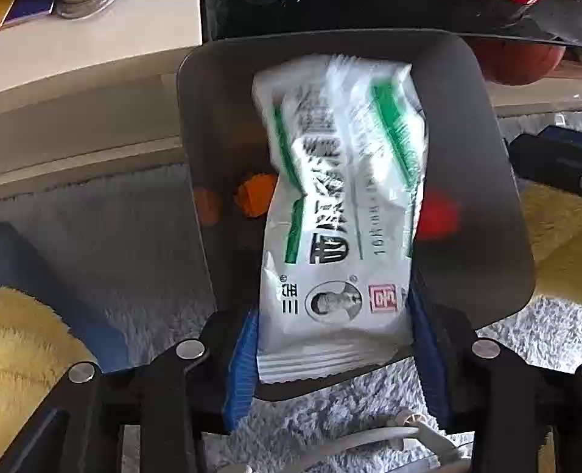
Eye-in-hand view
<question>depth from camera for the dark grey bin at (486, 182)
Give it in m. Format: JSON</question>
<answer>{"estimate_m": 0.203}</answer>
<question>Which one is more in the foreground, the point at (135, 343) or the point at (115, 109)? Format: JSON</question>
<answer>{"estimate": "point at (115, 109)"}</answer>
<question>What's the 3D distance the point at (223, 147) to the dark grey bin at (486, 182) in m? Format: JSON</question>
<answer>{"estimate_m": 0.155}</answer>
<question>Which is nearest the camera out of the point at (86, 277) and the point at (223, 147)? Format: JSON</question>
<answer>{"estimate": "point at (223, 147)"}</answer>
<question>what depth is the point at (71, 140) at
Give it in m. Format: JSON</question>
<answer>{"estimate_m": 0.277}</answer>
<question>Tell me how far into the scene the point at (237, 437) sits, measured from the camera. Give it in m. Format: JSON</question>
<answer>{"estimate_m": 0.387}</answer>
<question>the camera and the point at (525, 378) less than 0.14 m apart? Format: JSON</question>
<answer>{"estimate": true}</answer>
